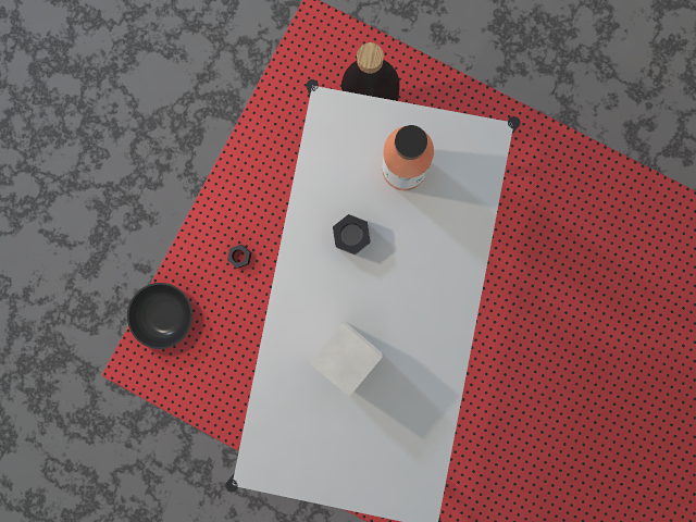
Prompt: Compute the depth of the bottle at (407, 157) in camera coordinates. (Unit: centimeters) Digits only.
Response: 63.6

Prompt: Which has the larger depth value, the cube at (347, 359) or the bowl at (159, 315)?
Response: bowl

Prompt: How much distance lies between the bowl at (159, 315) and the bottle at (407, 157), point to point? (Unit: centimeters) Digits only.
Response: 59.5

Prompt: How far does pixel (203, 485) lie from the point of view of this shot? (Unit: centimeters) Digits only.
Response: 189.6

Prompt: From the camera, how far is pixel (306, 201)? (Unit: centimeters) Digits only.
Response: 78.2

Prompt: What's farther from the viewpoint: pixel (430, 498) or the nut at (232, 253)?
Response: nut at (232, 253)

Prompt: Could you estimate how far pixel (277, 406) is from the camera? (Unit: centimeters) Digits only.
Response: 77.4

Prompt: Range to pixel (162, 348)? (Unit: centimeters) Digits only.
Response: 105.6

